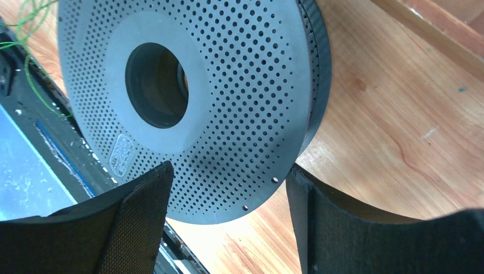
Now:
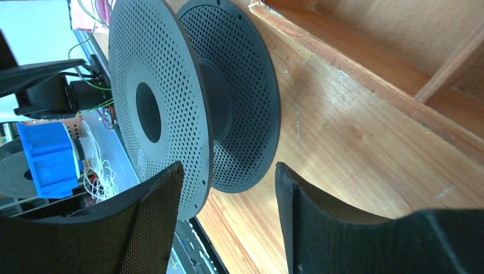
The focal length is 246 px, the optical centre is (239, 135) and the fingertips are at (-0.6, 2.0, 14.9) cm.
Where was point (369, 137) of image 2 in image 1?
[373, 89]
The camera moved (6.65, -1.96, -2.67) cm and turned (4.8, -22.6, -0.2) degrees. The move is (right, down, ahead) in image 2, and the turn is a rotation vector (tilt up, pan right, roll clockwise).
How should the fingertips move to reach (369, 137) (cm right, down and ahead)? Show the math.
In image 1: (373, 89)
Lens distortion: small
With the camera's turn undone = (373, 89) rotated by (-4.8, 22.6, 0.2) degrees = (541, 97)
Parallax in x = 541 - 369 = 172 px
Pixels from centre = 541 - 239 = 302 px
Depth = (focal length * move right - pixels from centre * move ahead) / parallax = (246 * 6.65 - 302 * (-2.67)) / 172 = (1635.9 - (-806.34)) / 172 = 2442.24 / 172 = 14.2 cm
Right of the camera = (x - centre x) * depth / focal length = (369 - 239) * 14.2 / 246 = 7.5 cm
Down from the camera = (y - centre y) * depth / focal length = (137 - 135) * 14.2 / 246 = 0.1 cm
From the fingertips = (right, down, depth) - fingertips = (7.5, 0.1, 14.2) - (-0.6, 2.0, 14.9) = (8.1, -1.9, -0.7) cm
Would closing now pinch that exact spot? no
